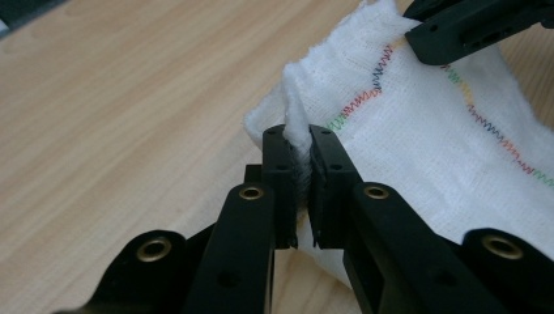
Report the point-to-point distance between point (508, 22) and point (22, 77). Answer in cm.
The distance from point (508, 22) to point (22, 77) is 26.2 centimeters.
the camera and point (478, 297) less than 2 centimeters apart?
no
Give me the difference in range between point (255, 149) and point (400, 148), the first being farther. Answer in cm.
The difference in camera distance, point (255, 149) minus point (400, 148), is 4.2 centimeters.
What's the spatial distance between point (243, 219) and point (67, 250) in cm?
distance from point (243, 219) to point (67, 250) is roughly 12.0 centimeters
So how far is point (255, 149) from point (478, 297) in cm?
Point (255, 149) and point (478, 297) are 12.4 centimeters apart.
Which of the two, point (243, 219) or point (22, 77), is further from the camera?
Of point (243, 219) and point (22, 77), the more remote from the camera is point (22, 77).
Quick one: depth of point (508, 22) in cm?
The camera sees point (508, 22) at a depth of 10.6 centimeters.
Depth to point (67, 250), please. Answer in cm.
The distance from the camera to point (67, 250) is 13.4 centimeters.
